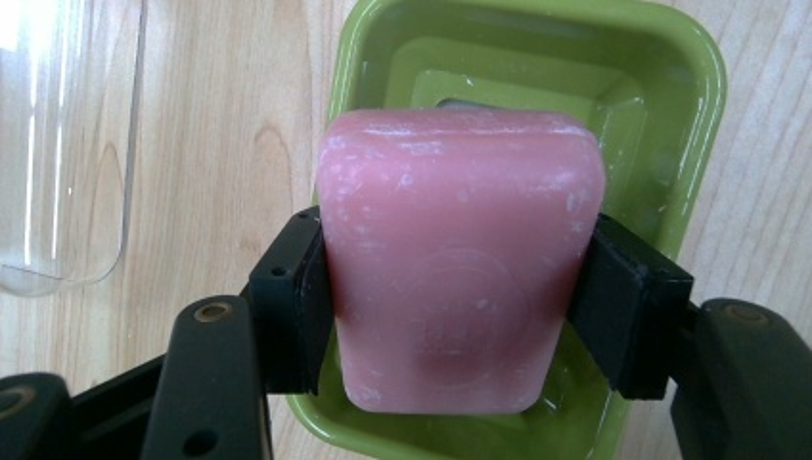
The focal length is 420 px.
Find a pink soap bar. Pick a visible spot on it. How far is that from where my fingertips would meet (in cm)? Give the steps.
Where the fingertips would meet: pixel (443, 254), depth ≈ 11.2 cm
Pink soap bar: pixel (460, 190), depth ≈ 7.5 cm
Forward = object depth − fingertip depth = 7.5 − 11.2 = -3.7 cm
Right of the fingertips ≈ 0.0 cm
Down from the fingertips ≈ -1.4 cm
Straight-line distance = √(forward² + right² + down²) = √((-3.7)² + 0.0² + (-1.4)²) = 4.0 cm
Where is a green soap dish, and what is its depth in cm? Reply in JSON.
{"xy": [609, 62], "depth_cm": 10.7}
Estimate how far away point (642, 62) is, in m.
0.101
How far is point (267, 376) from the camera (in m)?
0.077
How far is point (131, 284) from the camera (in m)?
0.163
